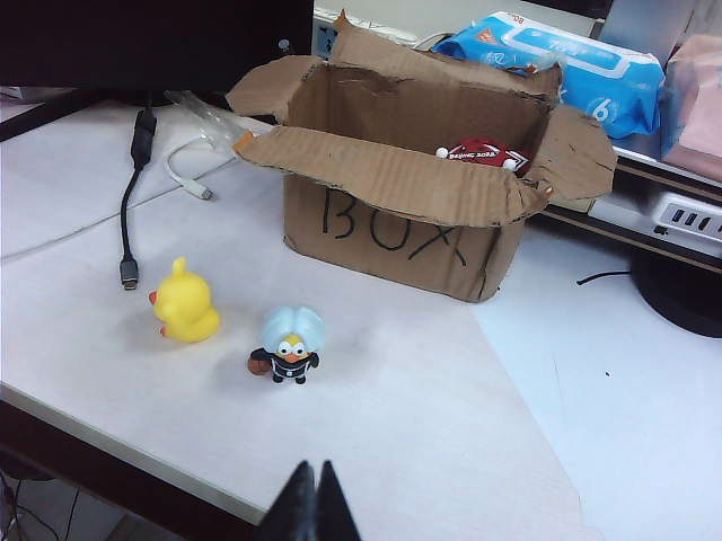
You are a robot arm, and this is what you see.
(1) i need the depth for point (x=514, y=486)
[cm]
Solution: About 32.1 cm
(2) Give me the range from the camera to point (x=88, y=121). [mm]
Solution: About 581 mm
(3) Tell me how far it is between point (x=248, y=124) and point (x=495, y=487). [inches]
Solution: About 19.5 in
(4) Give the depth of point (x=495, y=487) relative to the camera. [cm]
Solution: About 31.9 cm
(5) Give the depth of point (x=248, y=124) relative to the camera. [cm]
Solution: About 63.2 cm
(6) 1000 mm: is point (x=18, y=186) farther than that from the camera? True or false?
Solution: False
